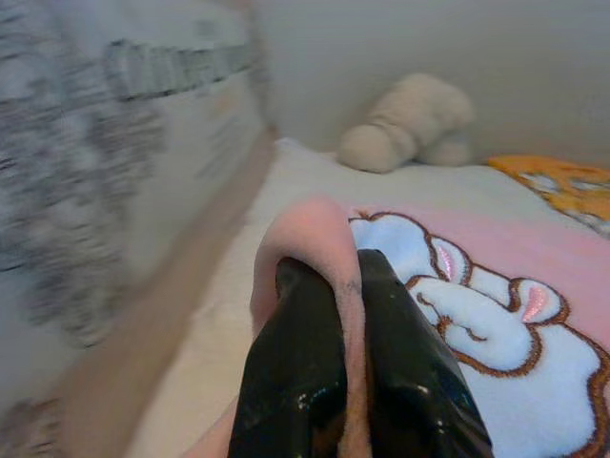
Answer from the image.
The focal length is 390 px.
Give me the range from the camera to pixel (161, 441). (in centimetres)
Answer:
34.5 centimetres.
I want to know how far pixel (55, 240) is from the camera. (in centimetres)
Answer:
28.1 centimetres.
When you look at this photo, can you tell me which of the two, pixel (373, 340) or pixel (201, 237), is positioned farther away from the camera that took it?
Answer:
Pixel (201, 237).
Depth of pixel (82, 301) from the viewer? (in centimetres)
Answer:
31.1 centimetres.
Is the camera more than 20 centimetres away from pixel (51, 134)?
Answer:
Yes.
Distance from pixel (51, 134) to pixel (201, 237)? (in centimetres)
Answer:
33.2 centimetres.
